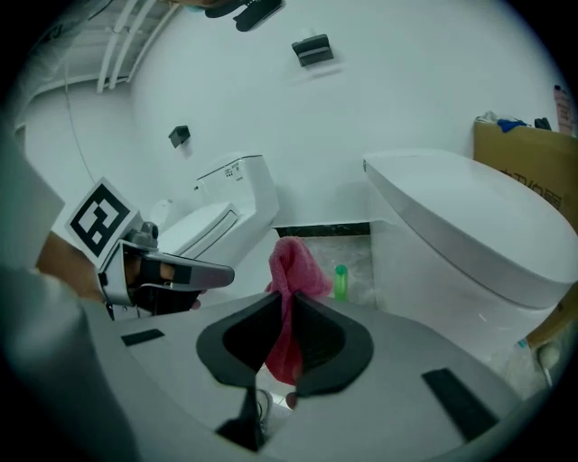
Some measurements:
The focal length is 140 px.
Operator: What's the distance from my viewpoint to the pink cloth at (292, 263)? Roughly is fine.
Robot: 11 centimeters
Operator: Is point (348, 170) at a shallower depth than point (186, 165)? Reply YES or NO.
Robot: YES
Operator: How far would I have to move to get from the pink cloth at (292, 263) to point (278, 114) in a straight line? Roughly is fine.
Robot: 82 centimeters
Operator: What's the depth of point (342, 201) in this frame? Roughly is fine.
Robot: 76 centimeters
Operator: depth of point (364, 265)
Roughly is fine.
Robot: 62 centimeters
